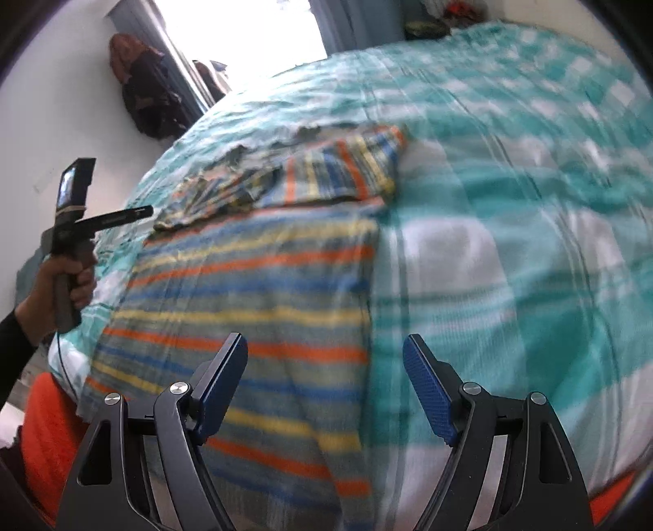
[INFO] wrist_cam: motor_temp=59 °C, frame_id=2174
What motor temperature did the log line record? The log line recorded a motor temperature of 59 °C.
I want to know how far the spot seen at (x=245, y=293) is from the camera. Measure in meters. The depth is 0.205 m.
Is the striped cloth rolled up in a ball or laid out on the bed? Laid out, partly folded at the top
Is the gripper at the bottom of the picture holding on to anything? No, its jaws are open and nothing is between them.
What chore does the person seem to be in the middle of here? Folding a striped cloth item
